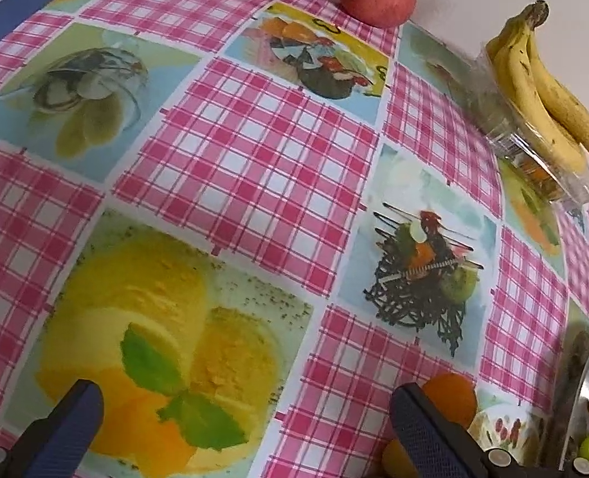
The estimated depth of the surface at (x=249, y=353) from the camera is 15.1 cm.
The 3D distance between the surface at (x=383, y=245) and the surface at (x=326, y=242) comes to 3.8 cm.
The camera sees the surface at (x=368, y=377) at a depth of 16.8 cm.
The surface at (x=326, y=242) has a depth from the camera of 18.7 cm.
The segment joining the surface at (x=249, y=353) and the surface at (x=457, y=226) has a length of 17.0 cm.
